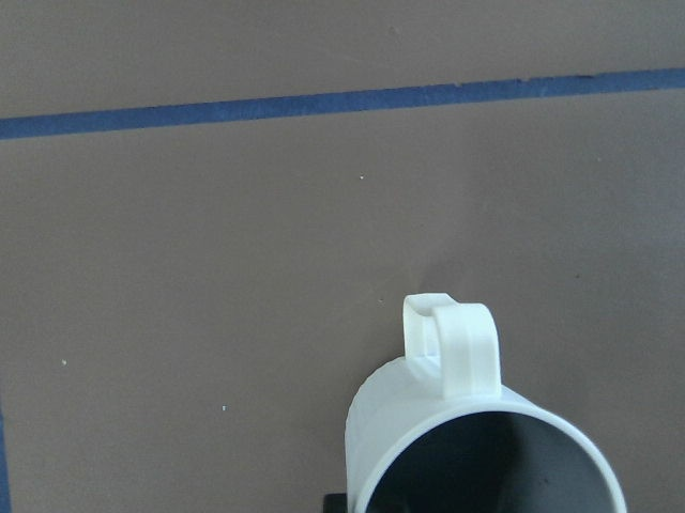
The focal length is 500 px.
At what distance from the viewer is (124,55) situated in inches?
9.33

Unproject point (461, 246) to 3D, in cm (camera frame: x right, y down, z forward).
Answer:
(5.8, -0.6, 24.1)

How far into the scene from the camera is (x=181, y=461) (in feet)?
0.781

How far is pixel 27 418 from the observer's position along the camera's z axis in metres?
0.236

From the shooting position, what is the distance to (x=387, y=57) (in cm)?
24.0

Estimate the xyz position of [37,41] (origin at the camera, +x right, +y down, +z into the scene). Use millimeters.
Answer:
(-145, -104, 236)

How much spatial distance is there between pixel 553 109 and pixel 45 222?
0.250 meters

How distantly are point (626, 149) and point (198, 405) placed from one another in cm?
24.2

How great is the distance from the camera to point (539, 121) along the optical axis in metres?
0.242

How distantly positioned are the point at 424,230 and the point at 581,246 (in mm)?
77

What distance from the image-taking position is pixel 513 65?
0.792 ft

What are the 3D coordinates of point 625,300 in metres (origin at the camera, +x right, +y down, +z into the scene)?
(0.138, 0.020, 0.243)

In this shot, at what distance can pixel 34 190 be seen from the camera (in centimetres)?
23.6

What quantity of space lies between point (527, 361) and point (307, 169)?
0.464ft

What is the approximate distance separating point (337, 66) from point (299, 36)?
23 millimetres

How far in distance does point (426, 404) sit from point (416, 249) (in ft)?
0.272

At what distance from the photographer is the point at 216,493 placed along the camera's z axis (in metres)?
0.238

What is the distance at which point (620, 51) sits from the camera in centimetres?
24.2
